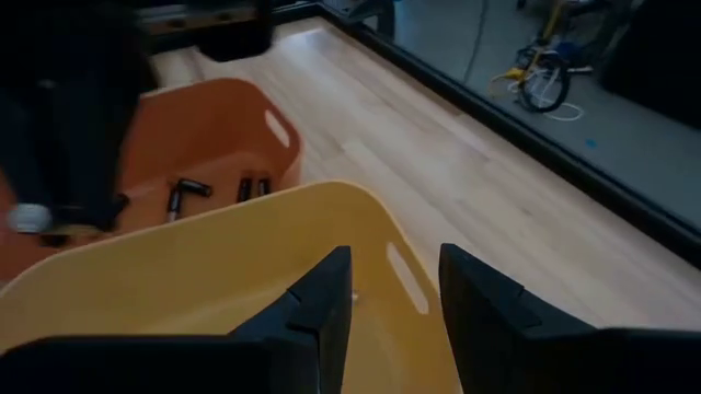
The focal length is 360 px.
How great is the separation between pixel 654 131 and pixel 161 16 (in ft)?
7.418

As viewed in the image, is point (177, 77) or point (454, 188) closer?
point (454, 188)

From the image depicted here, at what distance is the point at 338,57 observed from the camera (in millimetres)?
511

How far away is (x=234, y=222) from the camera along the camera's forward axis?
0.212 meters

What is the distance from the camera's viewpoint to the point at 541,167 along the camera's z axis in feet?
1.156

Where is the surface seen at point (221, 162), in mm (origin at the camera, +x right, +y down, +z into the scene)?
(-128, -35, 347)

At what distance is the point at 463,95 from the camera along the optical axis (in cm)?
41.2

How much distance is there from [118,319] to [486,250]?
0.262 metres

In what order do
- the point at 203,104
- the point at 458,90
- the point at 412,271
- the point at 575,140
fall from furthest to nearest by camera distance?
1. the point at 575,140
2. the point at 458,90
3. the point at 203,104
4. the point at 412,271

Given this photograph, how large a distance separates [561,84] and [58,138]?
2.093 metres

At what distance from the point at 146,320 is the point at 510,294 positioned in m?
0.236

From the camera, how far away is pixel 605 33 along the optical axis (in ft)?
6.948

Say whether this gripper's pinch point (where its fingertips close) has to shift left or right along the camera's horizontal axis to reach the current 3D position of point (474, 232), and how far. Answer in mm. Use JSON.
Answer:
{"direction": "right", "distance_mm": 90}

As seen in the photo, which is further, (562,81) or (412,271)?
(562,81)

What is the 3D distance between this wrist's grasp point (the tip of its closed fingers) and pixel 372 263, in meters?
0.119

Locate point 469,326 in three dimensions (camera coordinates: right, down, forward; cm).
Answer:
(2.6, 2.8, 7.9)

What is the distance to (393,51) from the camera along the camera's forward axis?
490 mm

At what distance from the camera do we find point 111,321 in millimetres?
216

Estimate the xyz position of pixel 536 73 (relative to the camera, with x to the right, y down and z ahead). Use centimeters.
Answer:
(103.1, -70.5, 200.4)

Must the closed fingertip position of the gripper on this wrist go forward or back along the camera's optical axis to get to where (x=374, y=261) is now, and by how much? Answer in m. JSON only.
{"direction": "forward", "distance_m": 0.115}

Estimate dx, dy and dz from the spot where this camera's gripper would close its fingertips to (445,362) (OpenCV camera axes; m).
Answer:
(0.031, 0.056, 0.052)

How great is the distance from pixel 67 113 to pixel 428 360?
0.186 m

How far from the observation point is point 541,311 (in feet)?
0.213

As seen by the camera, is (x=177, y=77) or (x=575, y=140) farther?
(x=575, y=140)

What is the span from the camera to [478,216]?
0.309 metres

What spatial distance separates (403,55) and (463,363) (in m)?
0.463

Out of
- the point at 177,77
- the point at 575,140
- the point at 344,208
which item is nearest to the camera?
the point at 344,208
